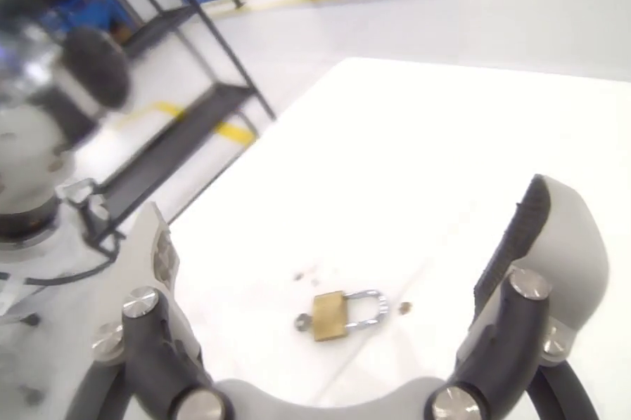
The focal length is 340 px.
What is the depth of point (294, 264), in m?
0.403
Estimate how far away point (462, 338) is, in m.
0.283
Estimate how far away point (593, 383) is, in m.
0.228
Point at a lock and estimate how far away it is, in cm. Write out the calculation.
Pixel: (328, 320)
Opposite edges: (294, 324), (388, 302)
Size in pixels = sqrt((388 - 294)^2 + (324 - 302)^2) = 97 px
True size: about 10.1 cm
Depth = focal length * true size / size in pixels = 340 * 10.1 / 97 = 35.4 cm
